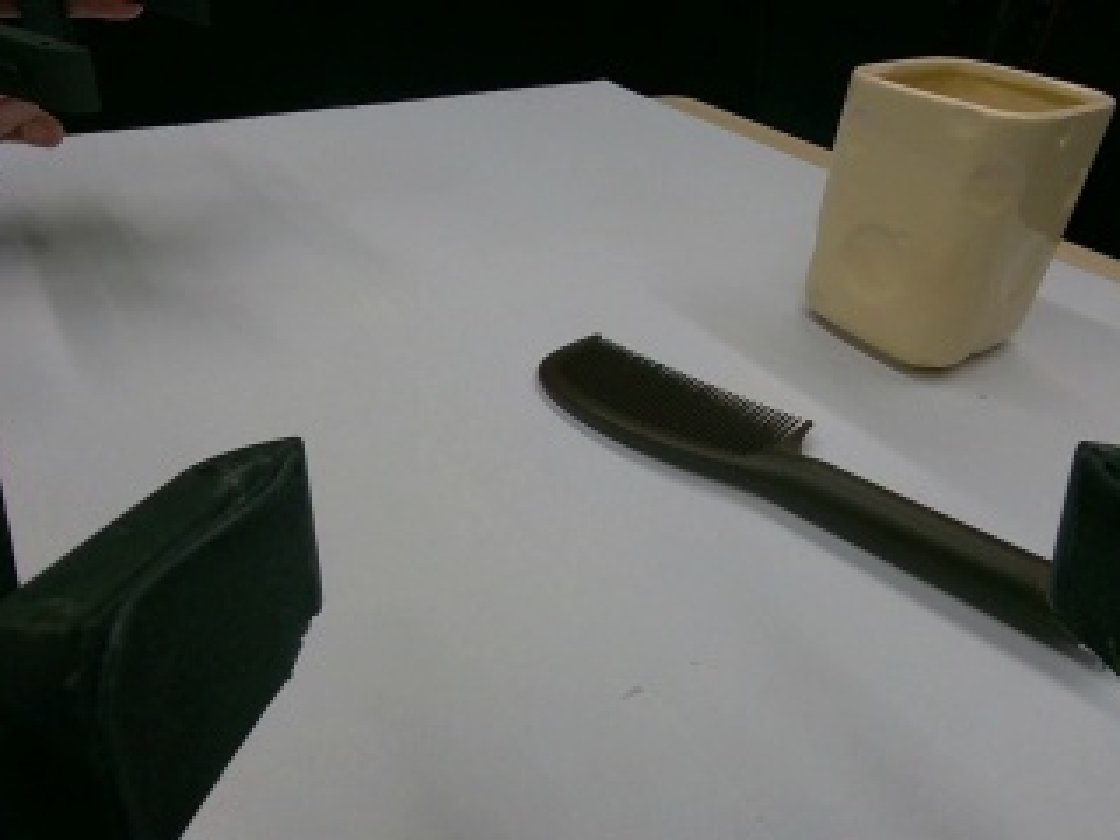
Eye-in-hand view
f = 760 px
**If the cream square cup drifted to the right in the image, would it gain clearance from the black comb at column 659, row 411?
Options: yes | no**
yes

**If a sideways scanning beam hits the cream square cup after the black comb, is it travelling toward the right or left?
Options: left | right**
right

